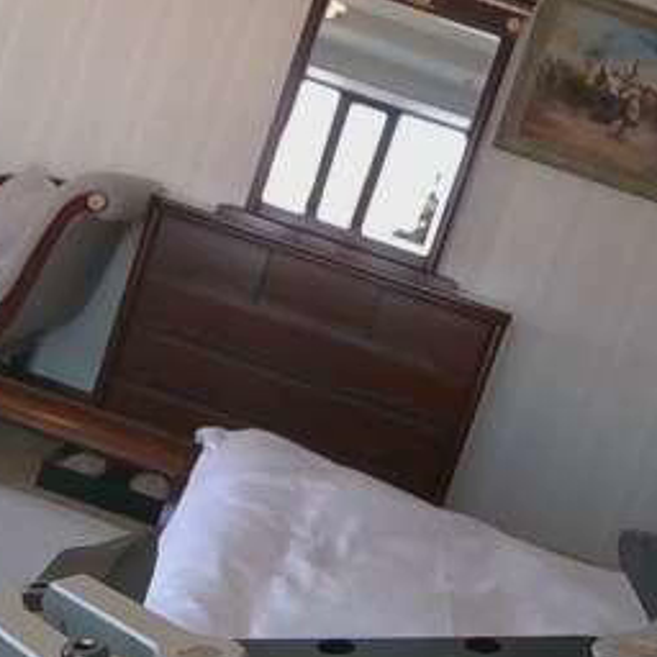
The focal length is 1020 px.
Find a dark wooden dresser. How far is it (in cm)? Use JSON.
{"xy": [247, 324], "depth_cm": 313.6}
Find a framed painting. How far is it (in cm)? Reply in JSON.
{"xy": [630, 98], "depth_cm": 348.1}
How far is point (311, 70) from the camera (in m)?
3.481
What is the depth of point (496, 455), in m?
3.629
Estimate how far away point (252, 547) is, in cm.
122.0
